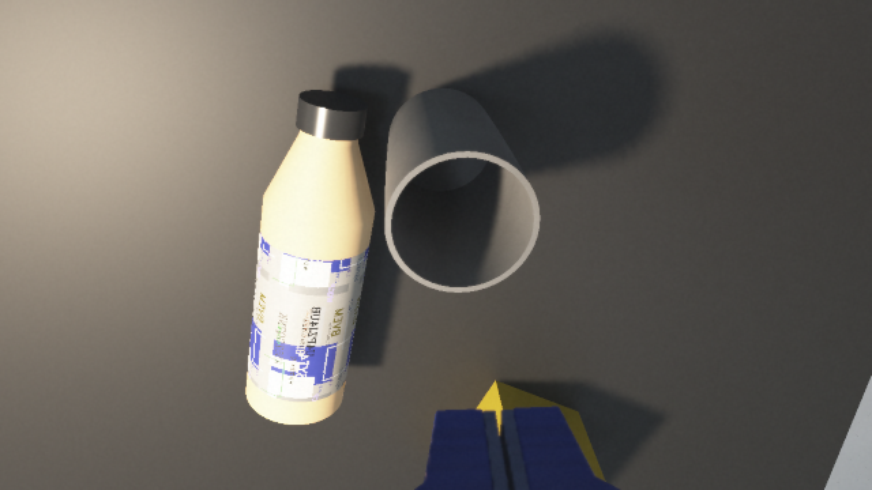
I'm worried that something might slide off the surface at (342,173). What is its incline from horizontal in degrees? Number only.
37
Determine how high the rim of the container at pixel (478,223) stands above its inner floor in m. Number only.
0.091
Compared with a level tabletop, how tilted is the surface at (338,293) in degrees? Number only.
34
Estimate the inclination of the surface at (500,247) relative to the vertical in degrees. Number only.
1
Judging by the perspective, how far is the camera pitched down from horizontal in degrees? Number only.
62
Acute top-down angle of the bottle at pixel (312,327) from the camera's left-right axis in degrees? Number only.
79
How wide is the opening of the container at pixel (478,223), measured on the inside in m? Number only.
0.052
